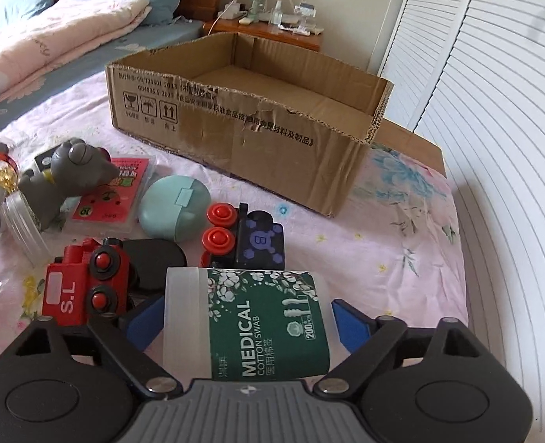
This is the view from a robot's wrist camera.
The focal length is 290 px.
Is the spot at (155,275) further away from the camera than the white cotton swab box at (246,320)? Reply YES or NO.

YES

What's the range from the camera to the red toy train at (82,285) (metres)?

0.124 m

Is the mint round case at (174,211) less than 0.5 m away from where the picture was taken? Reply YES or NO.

YES

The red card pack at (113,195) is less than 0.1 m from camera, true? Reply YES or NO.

NO

